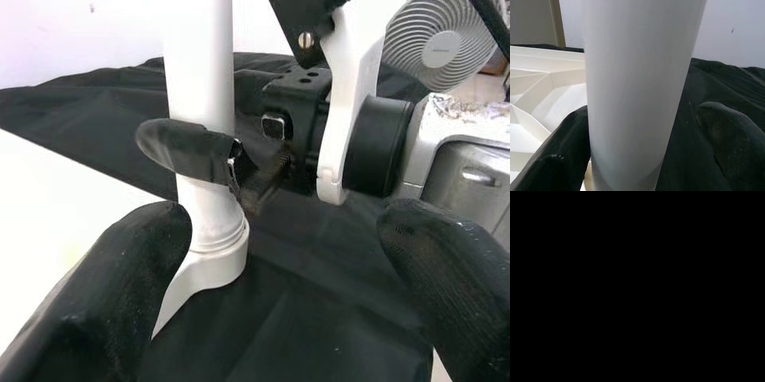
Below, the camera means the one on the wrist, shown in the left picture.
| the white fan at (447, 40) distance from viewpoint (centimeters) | 54.3 |
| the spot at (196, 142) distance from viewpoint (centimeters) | 16.2 |
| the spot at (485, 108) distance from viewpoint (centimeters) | 12.3 |
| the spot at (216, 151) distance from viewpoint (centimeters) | 15.3 |
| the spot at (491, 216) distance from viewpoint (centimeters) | 11.6 |
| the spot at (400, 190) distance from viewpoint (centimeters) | 13.7 |
